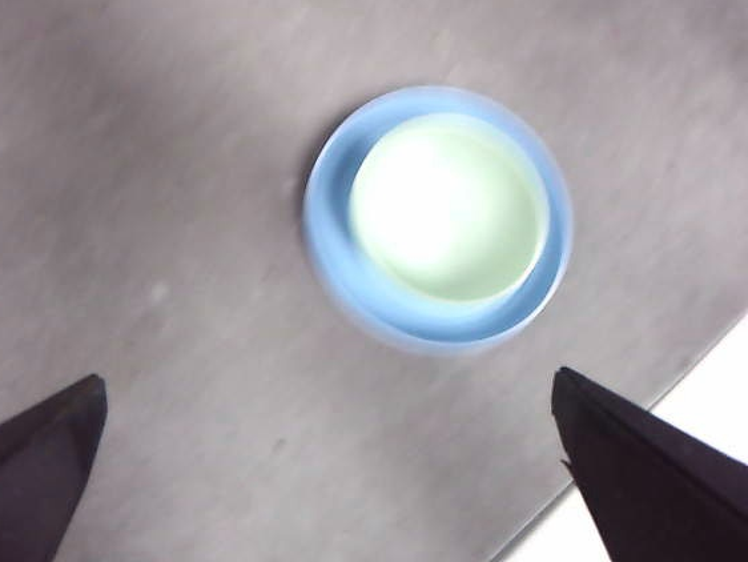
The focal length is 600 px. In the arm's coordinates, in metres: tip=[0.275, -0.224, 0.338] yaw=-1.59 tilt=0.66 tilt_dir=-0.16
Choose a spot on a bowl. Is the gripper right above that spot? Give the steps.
Bowl: pixel (449, 207)
Going straight down, the gripper lands at: (285, 417)
Gap right in the picture ≈ 0.123 m
Gap up in the picture ≈ 0.157 m
Picture right, in the arm's axes = (cos(yaw), sin(yaw)) = (cos(-1.59), sin(-1.59)) = (-0.019, -1.000)
Picture up, in the arm's axes = (-sin(yaw), cos(yaw)) = (1.000, -0.019)
Move = gap right × picture right + gap up × picture up = 0.123 × (-0.019, -1.000) + 0.157 × (1.000, -0.019) = (0.155, -0.126) m
New position = tip + move = (0.275, -0.224) + (0.155, -0.126) = (0.430, -0.350) m
Length of the move = √(0.155² + (-0.126)²) = 0.200 m
Lined up (within 0.02 m)? 0.200 ≥ 0.02, so no
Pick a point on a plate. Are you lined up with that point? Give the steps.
Plate: pixel (330, 244)
Going straight down, the gripper lands at: (285, 417)
Gap right in the picture ≈ 0.031 m
Gap up in the picture ≈ 0.124 m
Picture right, in the arm's axes = (cos(yaw), sin(yaw)) = (cos(-1.59), sin(-1.59)) = (-0.019, -1.000)
Picture up, in the arm's axes = (-sin(yaw), cos(yaw)) = (1.000, -0.019)
Move = gap right × picture right + gap up × picture up = 0.031 × (-0.019, -1.000) + 0.124 × (1.000, -0.019) = (0.123, -0.033) m
New position = tip + move = (0.275, -0.224) + (0.123, -0.033) = (0.398, -0.257) m
Length of the move = √(0.123² + (-0.033)²) = 0.127 m
Lined up (within 0.02 m)? 0.127 ≥ 0.02, so no
